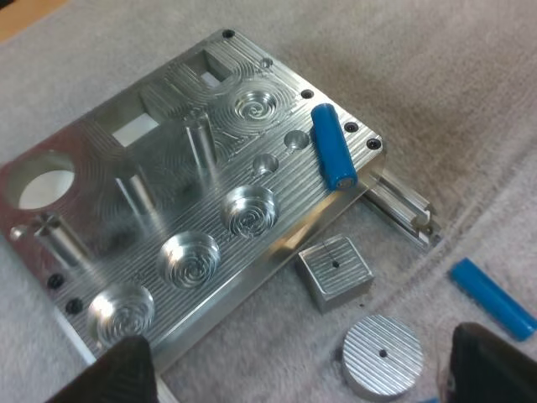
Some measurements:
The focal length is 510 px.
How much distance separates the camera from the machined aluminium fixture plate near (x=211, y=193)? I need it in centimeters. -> The camera is 35.3 cm from the machined aluminium fixture plate near (x=211, y=193).
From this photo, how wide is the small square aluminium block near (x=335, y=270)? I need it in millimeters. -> I'd estimate 43 mm.
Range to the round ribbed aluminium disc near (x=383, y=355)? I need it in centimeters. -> The depth is 32.2 cm.
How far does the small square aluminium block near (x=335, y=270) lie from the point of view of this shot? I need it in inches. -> Looks like 13.8 in.
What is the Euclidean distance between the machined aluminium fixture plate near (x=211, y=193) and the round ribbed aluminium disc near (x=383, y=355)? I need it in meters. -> Around 0.155 m.
